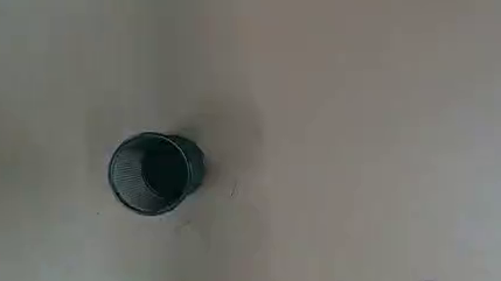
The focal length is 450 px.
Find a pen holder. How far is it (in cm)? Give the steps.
Position in the image: (155, 174)
Endpoints: (108, 173), (204, 173)
Size in pixels = 204 - 108 = 96 px
Actual size ≈ 11.2 cm
Depth = focal length × actual size / size in pixels = 450 × 11.2 / 96 = 52.5 cm
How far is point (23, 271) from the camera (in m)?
0.57
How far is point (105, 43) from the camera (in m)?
0.58
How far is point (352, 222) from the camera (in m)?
0.58
